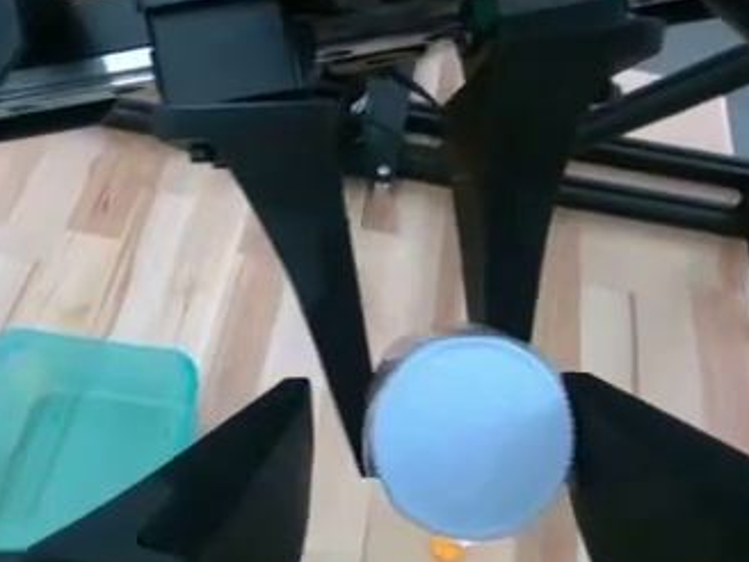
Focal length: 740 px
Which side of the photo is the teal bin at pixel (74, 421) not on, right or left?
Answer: right
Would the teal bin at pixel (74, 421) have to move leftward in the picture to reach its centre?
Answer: no
